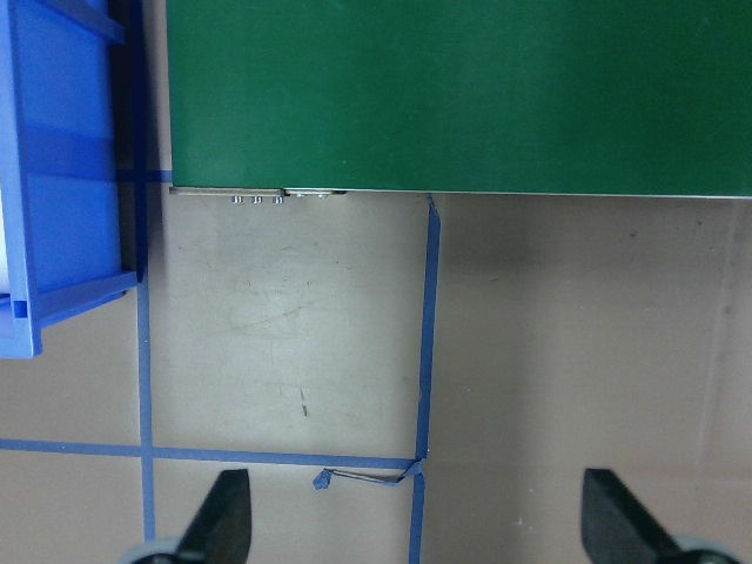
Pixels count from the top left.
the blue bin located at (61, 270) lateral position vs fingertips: Left: 22.5 cm
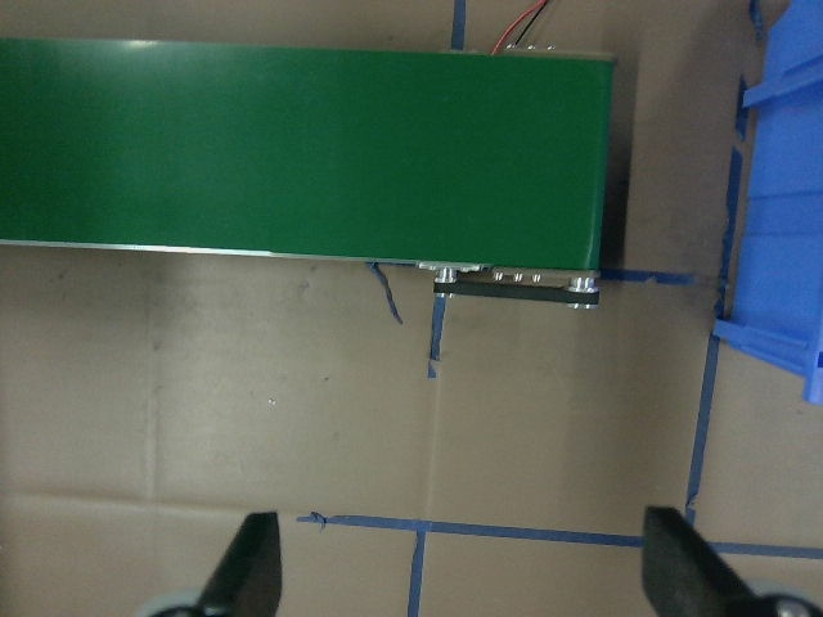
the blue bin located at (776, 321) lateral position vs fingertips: Right: 25.0 cm
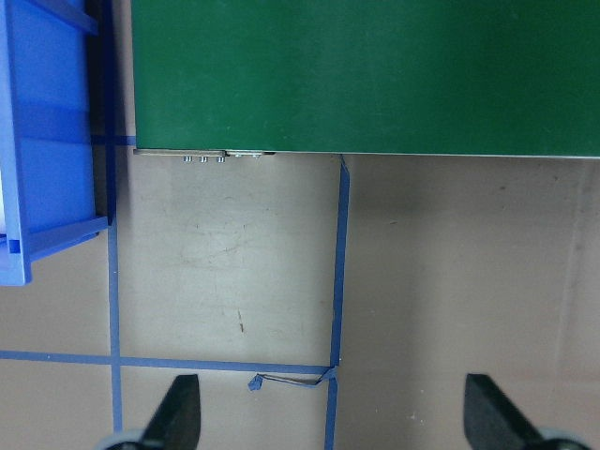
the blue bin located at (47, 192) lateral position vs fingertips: Left: 22.7 cm
